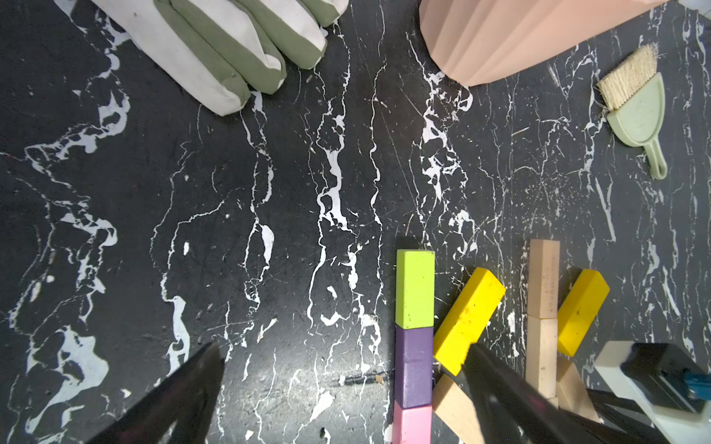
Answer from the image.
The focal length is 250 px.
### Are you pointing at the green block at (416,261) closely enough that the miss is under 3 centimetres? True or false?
false

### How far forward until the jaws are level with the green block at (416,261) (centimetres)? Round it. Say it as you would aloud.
eleven centimetres

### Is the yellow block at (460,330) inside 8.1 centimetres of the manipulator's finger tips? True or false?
false

